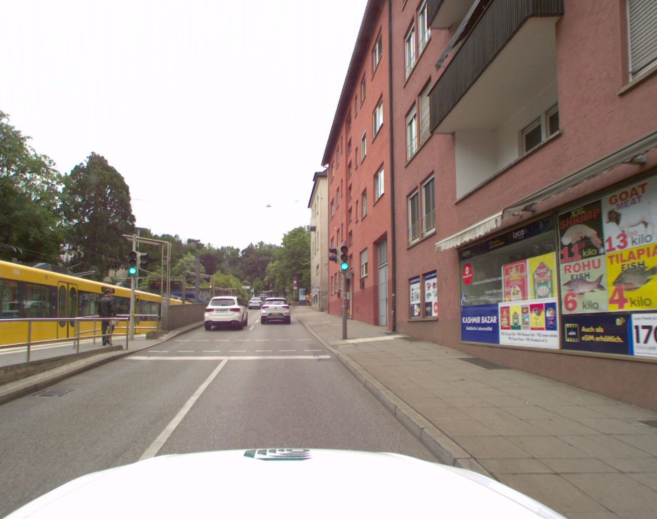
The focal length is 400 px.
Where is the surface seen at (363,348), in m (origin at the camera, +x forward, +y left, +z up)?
(10.56, -0.84, -2.31)

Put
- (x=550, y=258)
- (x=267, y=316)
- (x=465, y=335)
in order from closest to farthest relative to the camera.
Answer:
1. (x=550, y=258)
2. (x=465, y=335)
3. (x=267, y=316)

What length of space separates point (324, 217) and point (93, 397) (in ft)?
113

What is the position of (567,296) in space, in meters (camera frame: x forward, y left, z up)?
(6.59, -3.50, -0.59)

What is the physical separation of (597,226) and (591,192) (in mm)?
469

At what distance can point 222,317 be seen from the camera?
1770 cm

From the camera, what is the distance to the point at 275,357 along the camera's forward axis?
9905 millimetres

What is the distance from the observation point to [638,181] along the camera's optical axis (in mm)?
5564

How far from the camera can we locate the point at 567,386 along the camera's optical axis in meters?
6.27

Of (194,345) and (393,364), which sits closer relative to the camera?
(393,364)

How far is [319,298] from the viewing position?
3938 cm

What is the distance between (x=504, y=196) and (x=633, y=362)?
3.83m

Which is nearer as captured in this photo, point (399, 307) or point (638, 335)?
point (638, 335)

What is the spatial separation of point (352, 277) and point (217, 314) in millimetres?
8268

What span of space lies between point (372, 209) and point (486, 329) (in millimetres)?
10712

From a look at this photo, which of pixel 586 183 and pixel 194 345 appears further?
pixel 194 345

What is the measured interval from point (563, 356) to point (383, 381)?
2.69 meters

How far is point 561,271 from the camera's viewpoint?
6750 mm

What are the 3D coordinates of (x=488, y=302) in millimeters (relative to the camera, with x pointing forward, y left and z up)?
(9126, -3314, -939)

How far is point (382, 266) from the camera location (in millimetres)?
17873

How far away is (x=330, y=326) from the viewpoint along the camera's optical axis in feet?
60.6

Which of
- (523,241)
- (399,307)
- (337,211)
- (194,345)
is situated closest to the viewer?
(523,241)

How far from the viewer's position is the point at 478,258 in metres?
10.3
